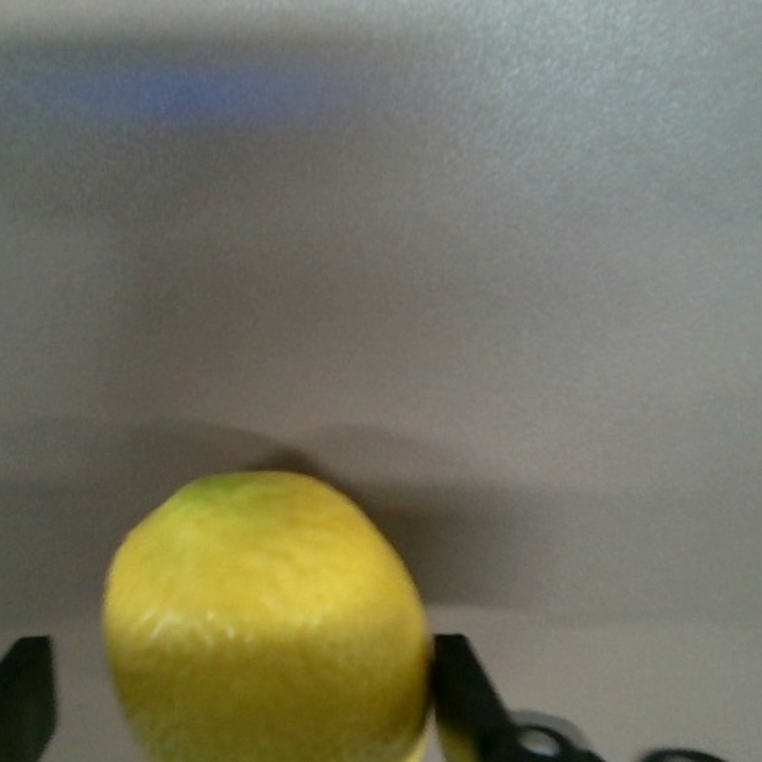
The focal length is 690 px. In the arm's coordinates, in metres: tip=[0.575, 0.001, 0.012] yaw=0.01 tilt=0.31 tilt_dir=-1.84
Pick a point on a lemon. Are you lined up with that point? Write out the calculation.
Lemon: at (267, 637)
Going straight down, the gripper lands at: (243, 648)
Offset right in the image ≈ 0.009 m
Offset up in the image ≈ 0.033 m
Image right, in the arm's axes = (cos(yaw), sin(yaw)) = (cos(0.01), sin(0.01)) = (1.000, 0.010)
Image up, in the arm's axes = (-sin(yaw), cos(yaw)) = (-0.010, 1.000)
Move = offset right × image right + offset up × image up = 0.009 × (1.000, 0.010) + 0.033 × (-0.010, 1.000) = (0.009, 0.033) m
Target = tip + move = (0.575, 0.001) + (0.009, 0.033) = (0.584, 0.034) m
Distance to move = √(0.009² + 0.033²) = 0.034 m
Lined up (within 0.02 m)? 0.034 ≥ 0.02, so no
